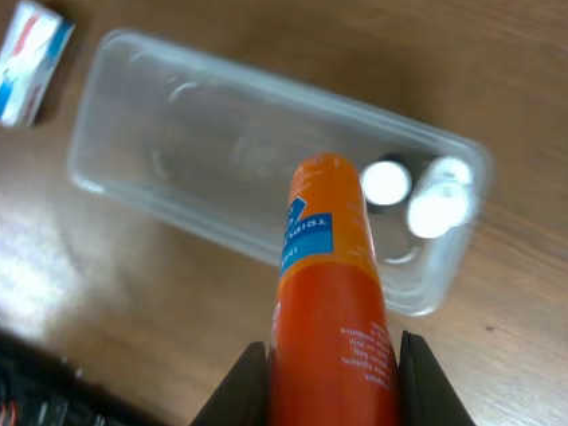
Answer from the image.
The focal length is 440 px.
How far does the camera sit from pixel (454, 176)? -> 29.5cm
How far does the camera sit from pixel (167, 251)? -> 46.8cm
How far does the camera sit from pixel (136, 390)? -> 48.9cm
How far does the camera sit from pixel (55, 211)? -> 50.0cm
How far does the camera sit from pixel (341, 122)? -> 41.3cm
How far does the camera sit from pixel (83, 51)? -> 47.7cm
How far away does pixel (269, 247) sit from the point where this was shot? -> 44.0cm
